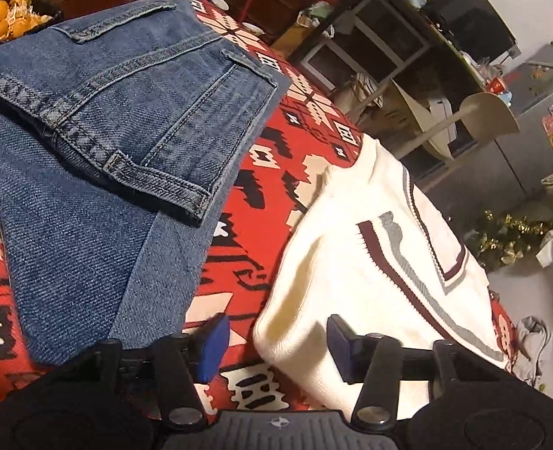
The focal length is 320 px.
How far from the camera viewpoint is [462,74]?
1337 mm

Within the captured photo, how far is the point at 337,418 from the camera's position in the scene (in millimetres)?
57

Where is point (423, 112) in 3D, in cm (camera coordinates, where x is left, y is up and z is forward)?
(-61.8, 48.4, 120.0)

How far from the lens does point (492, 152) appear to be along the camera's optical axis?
1.391 m

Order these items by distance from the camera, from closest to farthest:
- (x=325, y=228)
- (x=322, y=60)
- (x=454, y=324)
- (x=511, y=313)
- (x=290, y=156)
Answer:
(x=325, y=228), (x=290, y=156), (x=454, y=324), (x=511, y=313), (x=322, y=60)

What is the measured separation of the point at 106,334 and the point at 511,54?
235.4 centimetres

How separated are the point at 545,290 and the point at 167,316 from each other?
5.657 ft

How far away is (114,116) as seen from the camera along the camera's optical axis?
0.146 m

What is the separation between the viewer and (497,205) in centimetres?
156.2

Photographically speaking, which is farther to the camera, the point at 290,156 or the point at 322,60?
the point at 322,60

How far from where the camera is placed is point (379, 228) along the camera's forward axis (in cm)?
29.9

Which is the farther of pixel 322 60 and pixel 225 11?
pixel 322 60

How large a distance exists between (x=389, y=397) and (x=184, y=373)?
0.171 ft

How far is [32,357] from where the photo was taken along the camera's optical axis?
82mm

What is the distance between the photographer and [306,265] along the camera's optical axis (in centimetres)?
21.5

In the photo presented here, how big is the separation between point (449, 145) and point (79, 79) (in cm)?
178.0

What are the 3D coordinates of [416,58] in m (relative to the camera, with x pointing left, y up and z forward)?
(-0.799, 0.973, 1.548)
